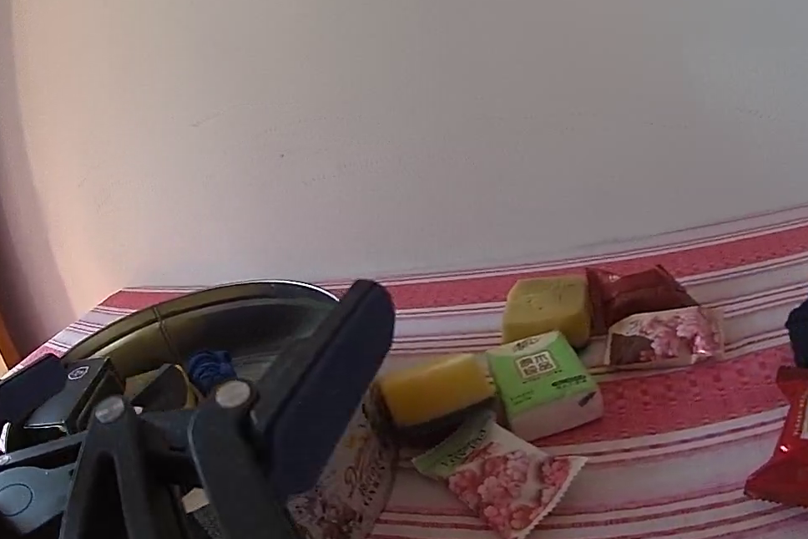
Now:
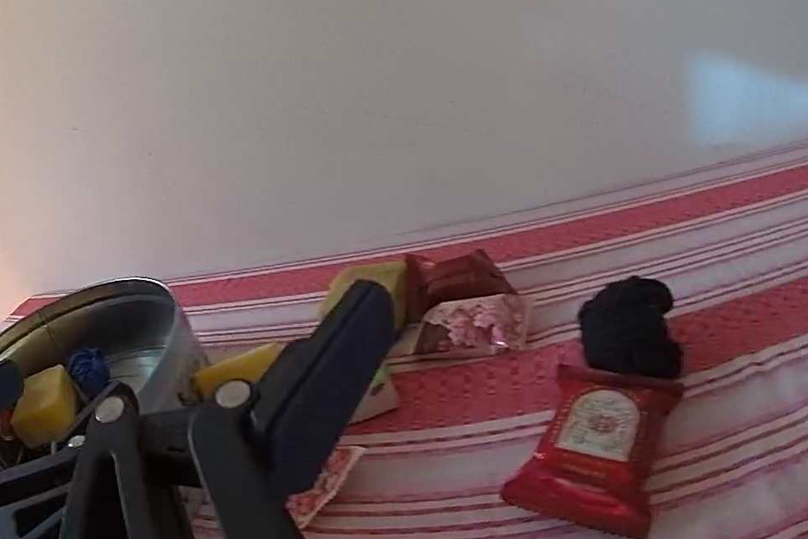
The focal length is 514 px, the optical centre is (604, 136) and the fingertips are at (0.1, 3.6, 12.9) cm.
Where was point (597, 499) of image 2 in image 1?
out of view
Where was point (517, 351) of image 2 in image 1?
[718, 359]
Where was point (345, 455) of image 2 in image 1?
[564, 465]
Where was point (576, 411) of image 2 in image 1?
out of view
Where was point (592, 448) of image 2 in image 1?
out of view
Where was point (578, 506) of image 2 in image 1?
out of view
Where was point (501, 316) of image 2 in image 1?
[701, 326]
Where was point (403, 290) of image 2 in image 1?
[588, 303]
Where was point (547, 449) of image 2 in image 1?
[792, 441]
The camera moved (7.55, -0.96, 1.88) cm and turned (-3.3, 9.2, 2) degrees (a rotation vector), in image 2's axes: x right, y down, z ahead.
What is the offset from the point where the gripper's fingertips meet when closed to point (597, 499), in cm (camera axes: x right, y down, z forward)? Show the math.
Same point in image 1: out of view, so can't triangulate
Depth by eye ≈ 15.7 cm
Right of the camera ≈ -0.3 cm
Down from the camera ≈ 13.5 cm
Offset = (right, down, depth) - fingertips = (-0.3, 13.5, 15.7) - (0.1, 3.6, 12.9) = (-0.4, 9.9, 2.8) cm
Between the fingers? no
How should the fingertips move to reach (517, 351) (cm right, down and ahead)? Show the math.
Same point in image 1: (718, 359)
Lens distortion: too large to triangulate
Depth by eye ≈ 28.1 cm
Right of the camera ≈ -5.1 cm
Down from the camera ≈ 12.6 cm
Offset = (right, down, depth) - fingertips = (-5.1, 12.6, 28.1) - (0.1, 3.6, 12.9) = (-5.2, 9.0, 15.2) cm
Between the fingers? no
